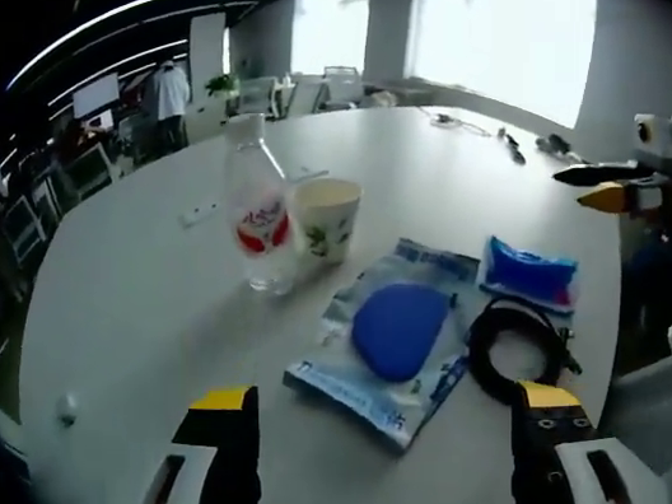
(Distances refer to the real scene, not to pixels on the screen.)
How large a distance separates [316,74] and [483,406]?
4.179 meters

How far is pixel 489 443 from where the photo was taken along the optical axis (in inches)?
5.67

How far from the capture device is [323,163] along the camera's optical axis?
0.570 metres

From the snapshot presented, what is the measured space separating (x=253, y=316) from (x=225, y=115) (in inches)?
125.81

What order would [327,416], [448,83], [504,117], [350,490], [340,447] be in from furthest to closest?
[448,83], [504,117], [327,416], [340,447], [350,490]

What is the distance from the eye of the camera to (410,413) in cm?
16.9

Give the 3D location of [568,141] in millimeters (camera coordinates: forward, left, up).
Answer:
(1381, -1732, 926)

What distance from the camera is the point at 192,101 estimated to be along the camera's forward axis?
4.089m

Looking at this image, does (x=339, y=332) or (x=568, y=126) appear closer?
(x=339, y=332)

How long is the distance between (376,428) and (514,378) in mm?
139

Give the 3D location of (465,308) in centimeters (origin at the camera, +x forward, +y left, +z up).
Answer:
(24.6, -13.0, -5.7)

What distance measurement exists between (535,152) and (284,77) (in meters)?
3.211

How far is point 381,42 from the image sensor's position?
228.4cm

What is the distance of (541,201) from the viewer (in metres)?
0.467

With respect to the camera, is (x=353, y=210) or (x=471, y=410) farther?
(x=353, y=210)

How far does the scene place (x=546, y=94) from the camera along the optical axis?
4.487 ft

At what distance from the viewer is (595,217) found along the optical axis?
43.9 cm

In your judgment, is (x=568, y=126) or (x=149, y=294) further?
(x=568, y=126)

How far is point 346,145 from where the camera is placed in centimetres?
67.5

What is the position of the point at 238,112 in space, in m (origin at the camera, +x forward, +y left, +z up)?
(2.679, 1.169, 1.601)

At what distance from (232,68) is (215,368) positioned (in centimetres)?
610.6

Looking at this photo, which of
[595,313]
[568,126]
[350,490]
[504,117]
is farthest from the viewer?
[504,117]

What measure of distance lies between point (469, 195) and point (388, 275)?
29.2 centimetres
